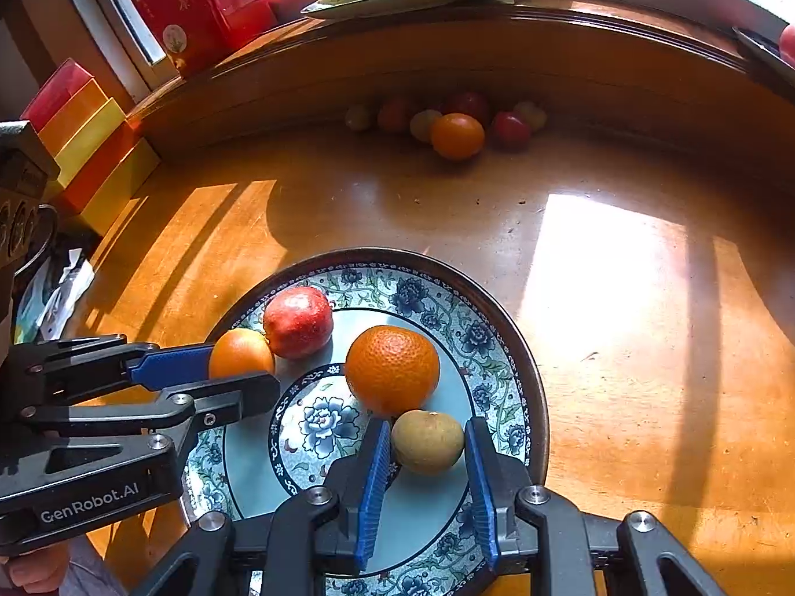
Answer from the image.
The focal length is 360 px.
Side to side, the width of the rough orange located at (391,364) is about 3.5 cm.
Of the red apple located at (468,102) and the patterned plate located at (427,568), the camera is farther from the red apple.
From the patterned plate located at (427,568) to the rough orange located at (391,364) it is 8.0 cm.
